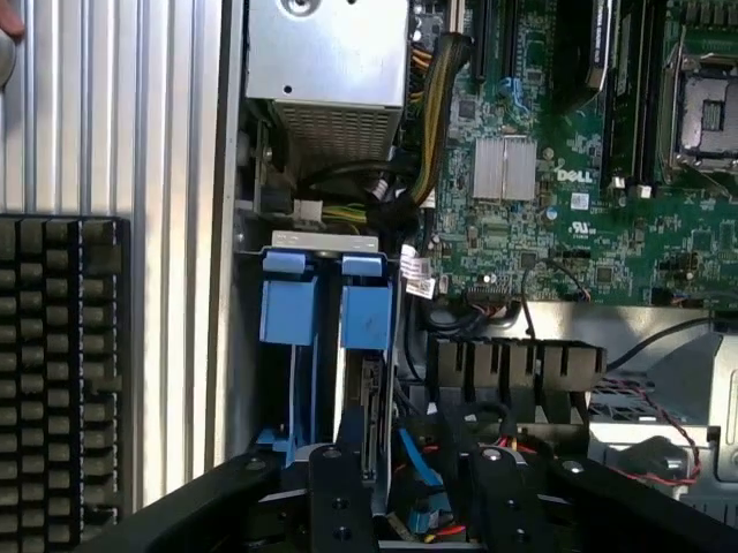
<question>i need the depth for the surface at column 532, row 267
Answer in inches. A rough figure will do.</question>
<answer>13 inches</answer>
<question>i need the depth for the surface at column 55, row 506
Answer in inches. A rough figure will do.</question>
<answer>12 inches</answer>
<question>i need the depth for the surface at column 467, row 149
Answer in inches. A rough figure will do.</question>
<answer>13 inches</answer>
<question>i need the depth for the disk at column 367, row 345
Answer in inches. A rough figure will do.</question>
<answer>8 inches</answer>
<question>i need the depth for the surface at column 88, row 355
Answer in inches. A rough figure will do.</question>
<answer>12 inches</answer>
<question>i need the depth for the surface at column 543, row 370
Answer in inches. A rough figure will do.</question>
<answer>10 inches</answer>
